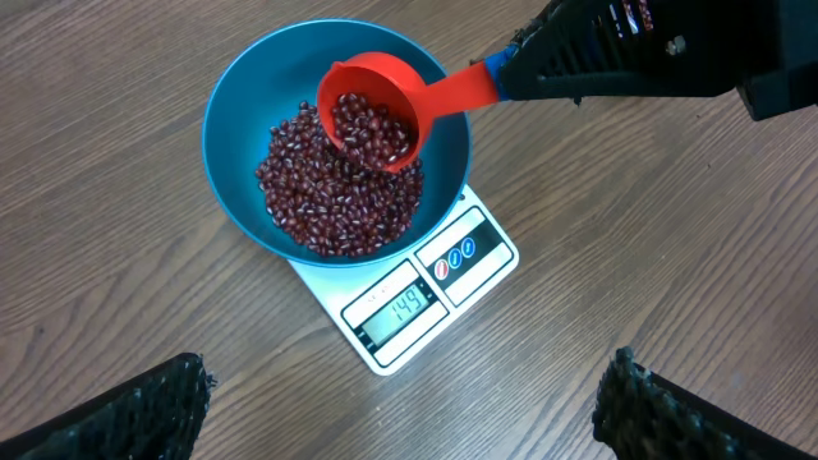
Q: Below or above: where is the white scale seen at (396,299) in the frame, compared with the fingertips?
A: above
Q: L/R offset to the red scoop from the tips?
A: 1.7 centimetres left
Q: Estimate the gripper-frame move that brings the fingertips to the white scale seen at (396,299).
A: 1.0 centimetres left, then 11.7 centimetres down, then 19.5 centimetres forward
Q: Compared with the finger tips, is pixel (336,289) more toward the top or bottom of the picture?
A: top
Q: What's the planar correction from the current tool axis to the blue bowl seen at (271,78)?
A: 9.8 centimetres left, then 4.1 centimetres up
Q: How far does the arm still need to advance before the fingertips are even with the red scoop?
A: 15.0 centimetres
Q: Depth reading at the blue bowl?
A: 29.2 centimetres
